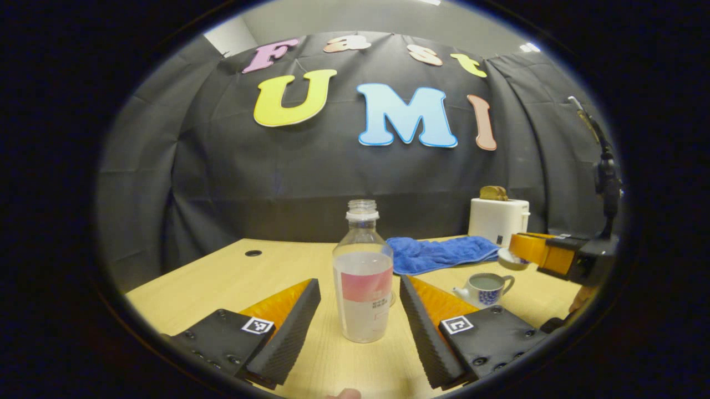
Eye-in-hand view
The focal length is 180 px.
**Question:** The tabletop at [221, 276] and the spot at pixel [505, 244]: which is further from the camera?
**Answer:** The spot at pixel [505, 244]

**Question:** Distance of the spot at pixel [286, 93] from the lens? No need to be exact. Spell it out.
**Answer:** Fifty-six centimetres

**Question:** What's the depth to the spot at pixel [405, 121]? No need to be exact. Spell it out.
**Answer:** Fifty-seven centimetres

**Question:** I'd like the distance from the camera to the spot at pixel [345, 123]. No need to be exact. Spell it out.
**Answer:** Fifty-seven centimetres

